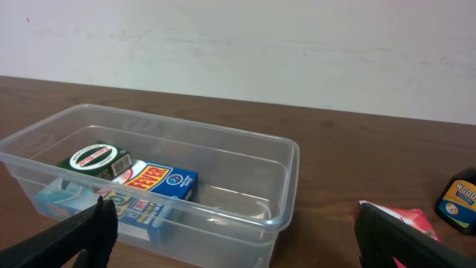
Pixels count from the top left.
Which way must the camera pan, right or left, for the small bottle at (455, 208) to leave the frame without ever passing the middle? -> Left.
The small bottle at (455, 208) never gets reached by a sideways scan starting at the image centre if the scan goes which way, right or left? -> Left.
